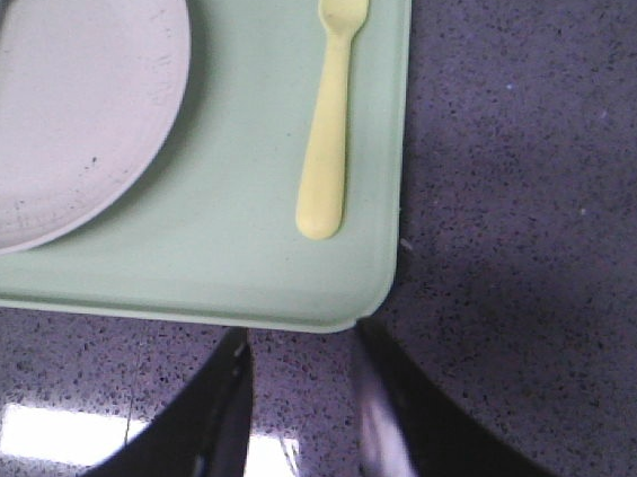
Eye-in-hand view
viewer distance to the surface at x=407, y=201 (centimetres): 27.6
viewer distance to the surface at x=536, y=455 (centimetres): 25.9
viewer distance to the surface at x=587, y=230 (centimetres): 27.3
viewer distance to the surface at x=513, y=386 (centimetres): 26.3
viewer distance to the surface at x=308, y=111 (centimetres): 28.0
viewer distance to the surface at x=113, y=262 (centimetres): 26.7
